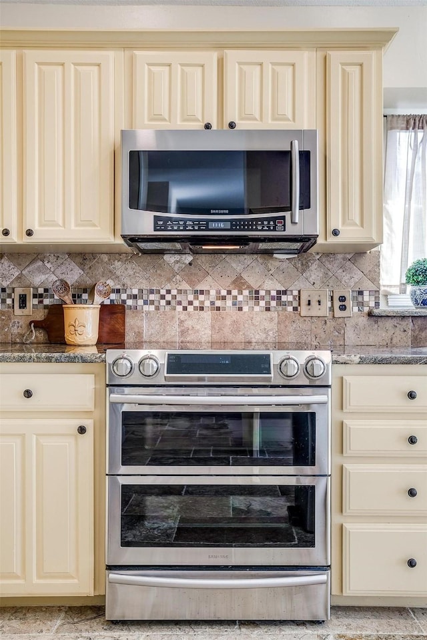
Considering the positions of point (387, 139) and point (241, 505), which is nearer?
point (241, 505)

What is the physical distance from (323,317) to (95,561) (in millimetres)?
1442

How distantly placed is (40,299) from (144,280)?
1.72ft

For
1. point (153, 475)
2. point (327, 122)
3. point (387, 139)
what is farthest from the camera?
point (387, 139)

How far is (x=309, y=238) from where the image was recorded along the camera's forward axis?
1.89m

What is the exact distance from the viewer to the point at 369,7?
88.3 inches

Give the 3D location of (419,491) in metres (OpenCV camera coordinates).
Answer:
(0.75, 0.62, 1.64)

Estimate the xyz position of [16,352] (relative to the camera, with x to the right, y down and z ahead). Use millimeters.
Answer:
(-748, 123, 1711)

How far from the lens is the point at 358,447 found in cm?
164

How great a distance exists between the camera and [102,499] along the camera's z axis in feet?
5.48

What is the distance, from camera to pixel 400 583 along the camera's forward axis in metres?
1.64

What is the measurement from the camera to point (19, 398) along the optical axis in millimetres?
1656

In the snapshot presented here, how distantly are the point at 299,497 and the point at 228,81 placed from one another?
66.5 inches

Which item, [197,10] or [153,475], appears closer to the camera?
[153,475]

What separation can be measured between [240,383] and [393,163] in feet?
5.21

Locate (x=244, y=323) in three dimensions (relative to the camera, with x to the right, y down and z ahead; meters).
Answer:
(0.15, 0.02, 2.21)

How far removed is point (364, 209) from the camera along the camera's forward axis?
6.30 feet

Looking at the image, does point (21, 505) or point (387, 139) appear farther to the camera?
point (387, 139)

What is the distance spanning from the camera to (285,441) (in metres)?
1.64

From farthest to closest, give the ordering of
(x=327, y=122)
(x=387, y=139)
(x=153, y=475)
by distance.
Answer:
(x=387, y=139) > (x=327, y=122) > (x=153, y=475)

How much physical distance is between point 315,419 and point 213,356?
432 mm

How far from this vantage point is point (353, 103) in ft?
6.26

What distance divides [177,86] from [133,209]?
570 mm
